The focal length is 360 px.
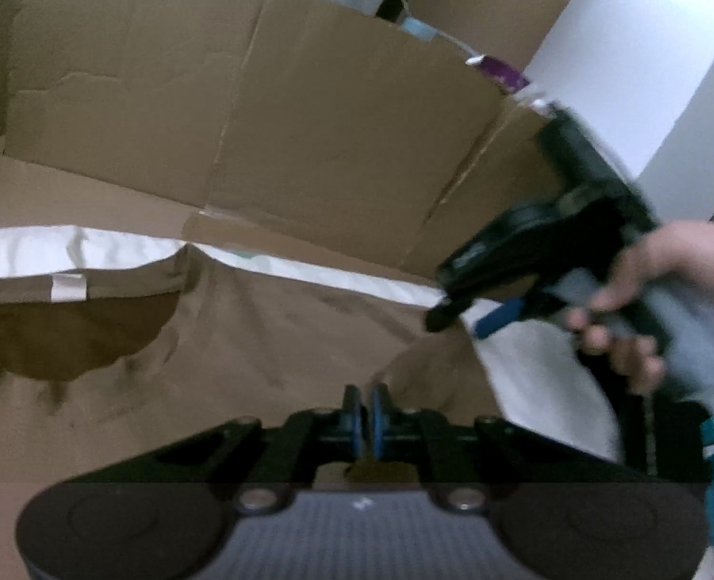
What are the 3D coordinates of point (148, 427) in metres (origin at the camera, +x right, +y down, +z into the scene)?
(-0.104, 0.067, 0.143)

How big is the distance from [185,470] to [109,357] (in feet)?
0.449

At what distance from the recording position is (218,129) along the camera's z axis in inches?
10.48

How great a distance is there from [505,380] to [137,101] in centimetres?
40.9

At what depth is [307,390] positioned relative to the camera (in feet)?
0.671

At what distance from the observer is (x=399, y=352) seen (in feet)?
0.832

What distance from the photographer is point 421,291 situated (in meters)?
0.321

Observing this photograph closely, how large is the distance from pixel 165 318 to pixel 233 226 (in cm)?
14.9

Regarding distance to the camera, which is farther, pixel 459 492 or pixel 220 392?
pixel 220 392

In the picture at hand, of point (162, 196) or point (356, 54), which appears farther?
point (162, 196)

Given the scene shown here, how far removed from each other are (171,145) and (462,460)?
325 millimetres

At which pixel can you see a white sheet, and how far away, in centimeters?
(533,371), 30.8 centimeters

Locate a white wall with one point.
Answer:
(629, 69)

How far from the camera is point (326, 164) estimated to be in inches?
11.70

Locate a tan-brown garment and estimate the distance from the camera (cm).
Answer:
[279, 317], 23.1 cm

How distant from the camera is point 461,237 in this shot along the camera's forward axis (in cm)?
31.2

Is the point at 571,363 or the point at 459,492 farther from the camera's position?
the point at 571,363

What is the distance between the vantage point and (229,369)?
19.1 cm

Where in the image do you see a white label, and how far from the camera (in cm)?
(69,289), 16.6 cm

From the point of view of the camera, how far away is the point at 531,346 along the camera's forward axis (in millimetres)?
333

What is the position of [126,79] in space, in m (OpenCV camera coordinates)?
(-0.201, -0.184, 0.216)
